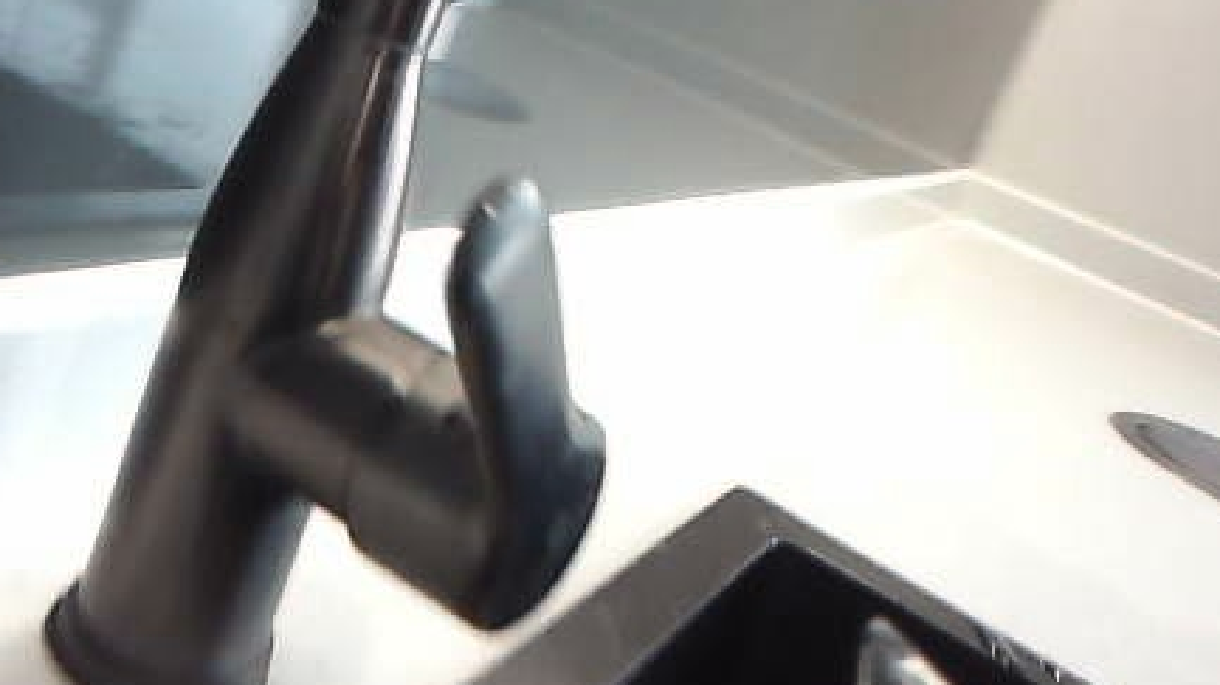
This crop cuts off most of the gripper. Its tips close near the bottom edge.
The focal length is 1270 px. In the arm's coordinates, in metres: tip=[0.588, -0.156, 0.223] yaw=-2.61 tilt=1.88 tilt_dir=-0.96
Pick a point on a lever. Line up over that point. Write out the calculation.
Lever: at (505, 393)
Going straight down, the gripper lands: below the picture
Gap right in the picture: about 0.016 m
Gap up in the picture: about 0.088 m
Picture right, in the arm's axes = (cos(yaw), sin(yaw)) = (cos(-2.61), sin(-2.61)) = (-0.862, -0.507)
Picture up, in the arm's axes = (-sin(yaw), cos(yaw)) = (0.507, -0.862)
Move = gap right * picture right + gap up * picture up = 0.016 * (-0.862, -0.507) + 0.088 * (0.507, -0.862) = (0.031, -0.084) m
Goal = tip + move = (0.588, -0.156) + (0.031, -0.084) = (0.619, -0.240) m
Distance to move = sqrt(0.031^2 + (-0.084)^2) = 0.090 m
Lined up before moving (within 0.02 m)? 0.090 >= 0.02, so no
